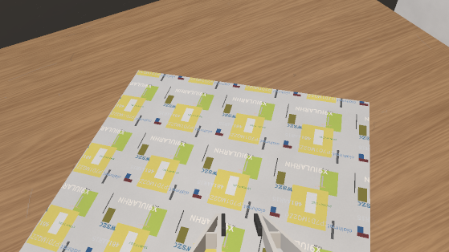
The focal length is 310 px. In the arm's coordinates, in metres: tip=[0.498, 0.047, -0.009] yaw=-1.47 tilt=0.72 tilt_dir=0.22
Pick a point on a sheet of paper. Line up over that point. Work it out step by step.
Sheet of paper: at (193, 175)
Spot straight below the gripper: (242, 241)
Offset right in the image: about -0.032 m
Offset up in the image: about 0.047 m
Image right, in the arm's axes = (cos(yaw), sin(yaw)) = (cos(-1.47), sin(-1.47)) = (0.101, -0.995)
Image up, in the arm's axes = (-sin(yaw), cos(yaw)) = (0.995, 0.101)
Move = offset right * image right + offset up * image up = -0.032 * (0.101, -0.995) + 0.047 * (0.995, 0.101) = (0.044, 0.037) m
New position = tip + move = (0.498, 0.047) + (0.044, 0.037) = (0.542, 0.084) m
Distance to move = sqrt(0.044^2 + 0.037^2) = 0.057 m
Lined up before the move (within 0.02 m)? 0.057 >= 0.02, so no
